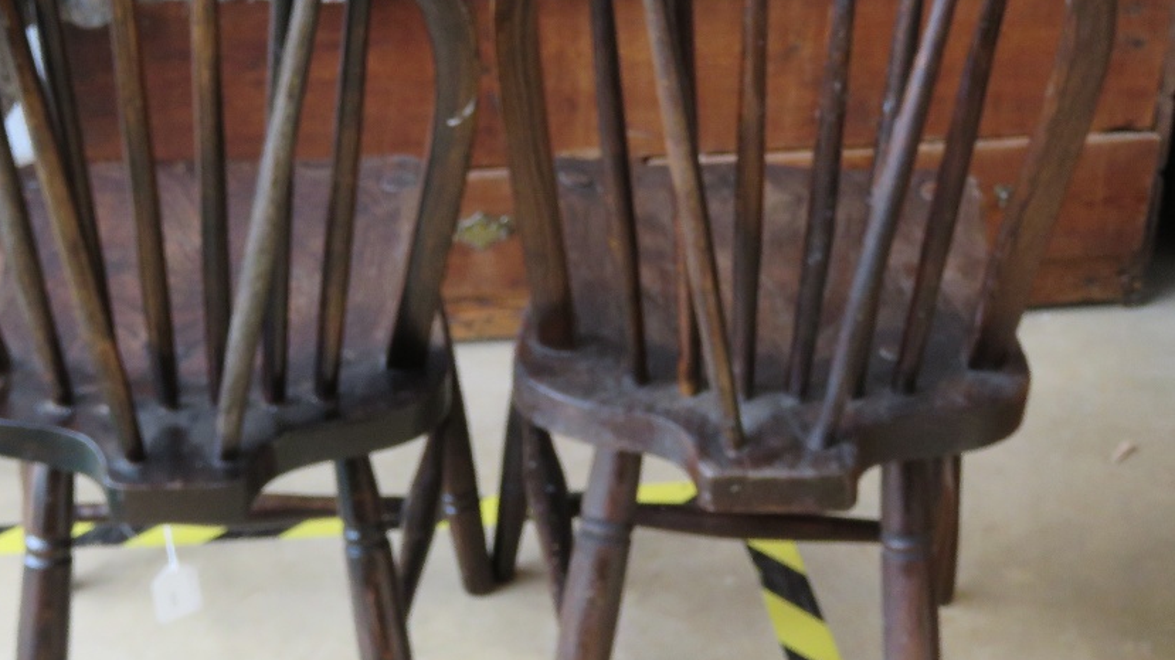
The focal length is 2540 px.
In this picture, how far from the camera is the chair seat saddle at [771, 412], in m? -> 1.75m
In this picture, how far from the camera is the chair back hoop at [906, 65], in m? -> 1.63m
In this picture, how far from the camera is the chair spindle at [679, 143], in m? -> 1.61m
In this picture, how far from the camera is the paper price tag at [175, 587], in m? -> 2.08m
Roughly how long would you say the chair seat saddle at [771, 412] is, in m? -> 0.35m
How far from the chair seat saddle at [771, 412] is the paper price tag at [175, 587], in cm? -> 57cm
